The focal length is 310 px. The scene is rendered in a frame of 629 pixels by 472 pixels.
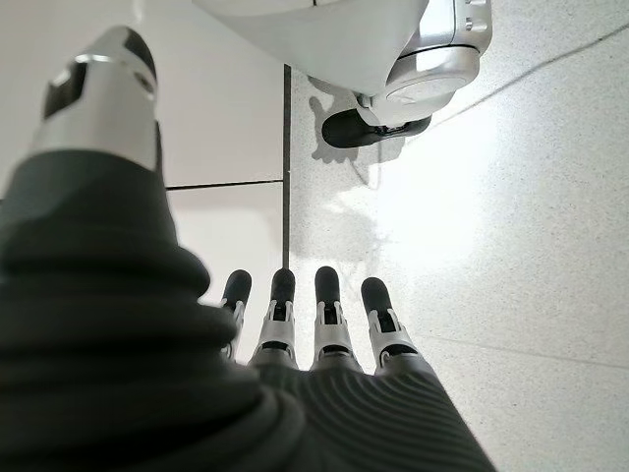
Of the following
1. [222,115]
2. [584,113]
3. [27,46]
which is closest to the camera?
[27,46]

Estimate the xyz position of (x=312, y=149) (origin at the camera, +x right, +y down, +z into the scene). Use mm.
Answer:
(39, -141, 637)

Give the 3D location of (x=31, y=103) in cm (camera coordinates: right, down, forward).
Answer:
(-15.6, -6.8, 19.0)

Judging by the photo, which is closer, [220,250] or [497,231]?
[220,250]

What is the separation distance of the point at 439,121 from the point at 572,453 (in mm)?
666

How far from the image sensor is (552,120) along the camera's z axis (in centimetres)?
51.3

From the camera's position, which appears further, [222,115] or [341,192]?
[341,192]

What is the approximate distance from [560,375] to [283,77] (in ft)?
2.394

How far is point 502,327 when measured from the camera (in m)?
0.586

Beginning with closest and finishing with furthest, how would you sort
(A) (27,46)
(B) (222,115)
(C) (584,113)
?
(A) (27,46) → (B) (222,115) → (C) (584,113)

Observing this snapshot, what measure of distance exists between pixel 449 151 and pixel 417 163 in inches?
2.18

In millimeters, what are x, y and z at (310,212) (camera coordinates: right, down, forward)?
(36, -11, 659)

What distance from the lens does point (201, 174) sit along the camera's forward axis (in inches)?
13.77

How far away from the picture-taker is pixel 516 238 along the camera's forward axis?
0.555 meters

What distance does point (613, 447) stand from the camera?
56.7 centimetres

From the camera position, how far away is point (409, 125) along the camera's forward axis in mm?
545

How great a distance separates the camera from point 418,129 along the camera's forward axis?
0.554 metres

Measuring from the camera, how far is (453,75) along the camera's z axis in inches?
9.28

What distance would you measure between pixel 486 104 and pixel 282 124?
349 mm

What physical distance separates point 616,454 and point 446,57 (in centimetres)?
80.5

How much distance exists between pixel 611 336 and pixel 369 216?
1.473 ft

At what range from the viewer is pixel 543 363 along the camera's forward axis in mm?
577
